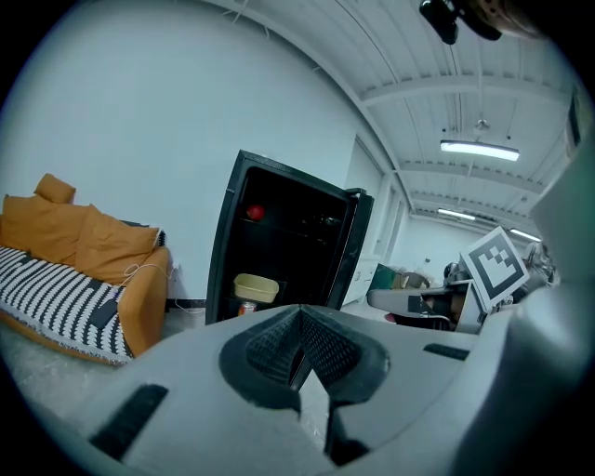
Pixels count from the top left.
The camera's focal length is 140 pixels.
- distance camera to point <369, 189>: 2503 mm
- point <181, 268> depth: 847 mm
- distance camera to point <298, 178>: 356 mm
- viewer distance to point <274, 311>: 97 mm
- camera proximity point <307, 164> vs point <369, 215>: point <369, 215>
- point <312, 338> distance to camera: 89 mm
